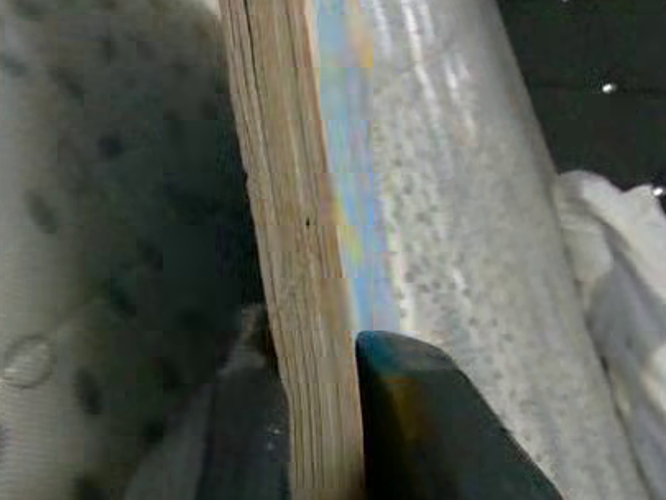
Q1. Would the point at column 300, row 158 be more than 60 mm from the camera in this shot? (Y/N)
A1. Y

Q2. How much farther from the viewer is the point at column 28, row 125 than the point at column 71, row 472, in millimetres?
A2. Estimated 25 mm.

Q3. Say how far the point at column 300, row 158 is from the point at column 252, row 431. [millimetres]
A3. It's about 33 mm.

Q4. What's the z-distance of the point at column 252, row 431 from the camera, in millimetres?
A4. I'd say 66 mm.

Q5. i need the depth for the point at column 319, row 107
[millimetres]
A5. Maybe 83 mm.

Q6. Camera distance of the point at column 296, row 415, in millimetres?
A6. Somewhere near 74 mm.

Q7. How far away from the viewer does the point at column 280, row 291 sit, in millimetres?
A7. It's roughly 77 mm from the lens.

